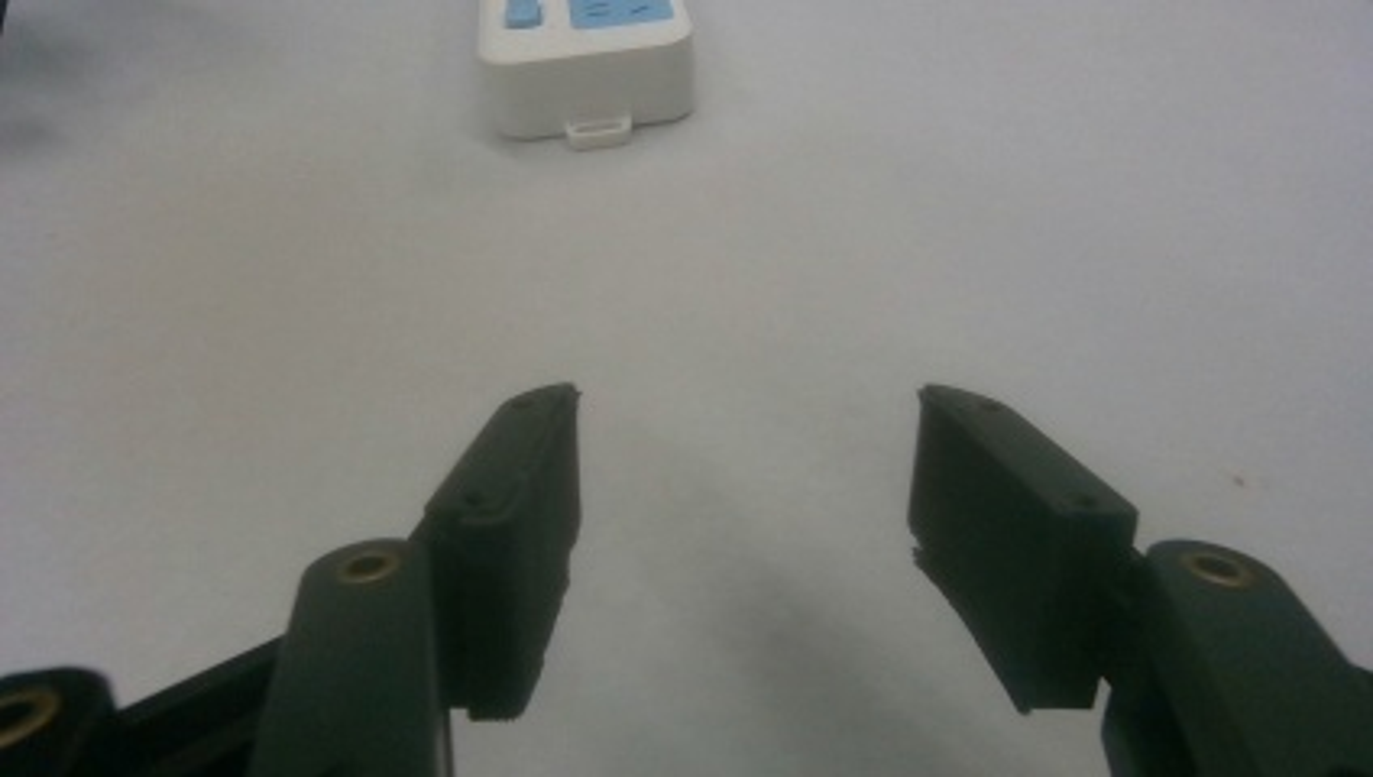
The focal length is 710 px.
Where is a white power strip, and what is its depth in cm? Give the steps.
Location: (584, 56)
Edge pixels: (484, 74), (691, 74)
Apparent size = 691 - 484 = 207 px
Physical size ≈ 6.8 cm
Distance = focal length · physical size / apparent size = 710 · 6.8 / 207 = 23.3 cm
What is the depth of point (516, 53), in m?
0.23
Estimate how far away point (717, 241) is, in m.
0.21
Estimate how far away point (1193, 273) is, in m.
0.19
